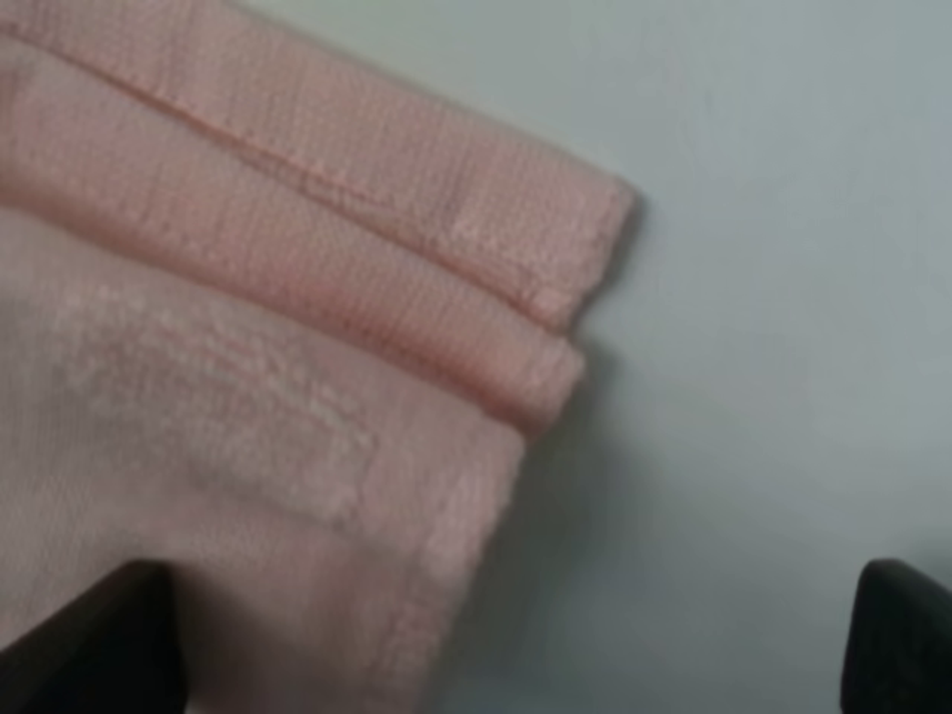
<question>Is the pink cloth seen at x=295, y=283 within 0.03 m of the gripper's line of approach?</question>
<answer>no</answer>
